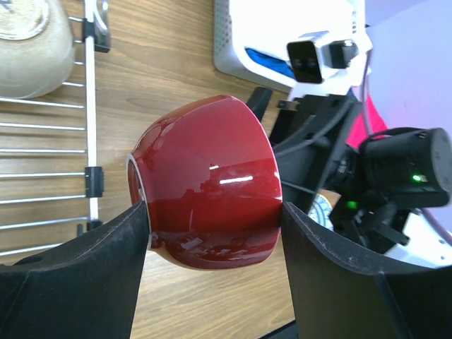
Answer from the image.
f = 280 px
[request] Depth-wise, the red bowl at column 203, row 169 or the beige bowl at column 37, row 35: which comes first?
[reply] red bowl
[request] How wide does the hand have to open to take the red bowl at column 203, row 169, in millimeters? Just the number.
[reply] 69
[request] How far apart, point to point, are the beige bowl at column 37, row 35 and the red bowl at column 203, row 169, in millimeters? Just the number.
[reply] 195
